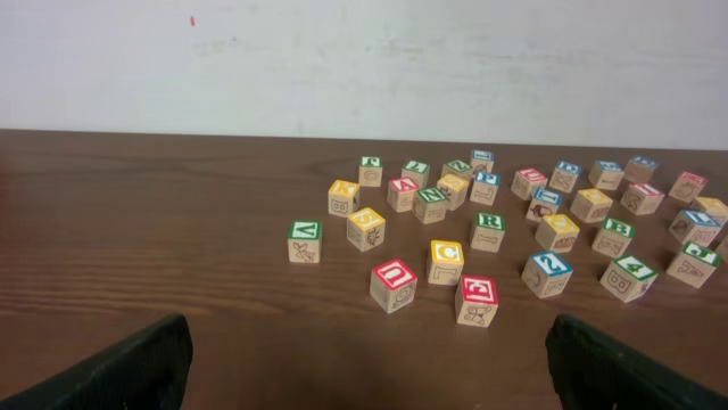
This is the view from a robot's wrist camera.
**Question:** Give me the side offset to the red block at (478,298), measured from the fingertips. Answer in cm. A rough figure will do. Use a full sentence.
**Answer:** Lining my fingers up with the red block at (478,298) takes a sideways move of 9 centimeters to the right.

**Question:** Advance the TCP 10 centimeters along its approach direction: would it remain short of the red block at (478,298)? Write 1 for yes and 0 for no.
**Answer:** 1

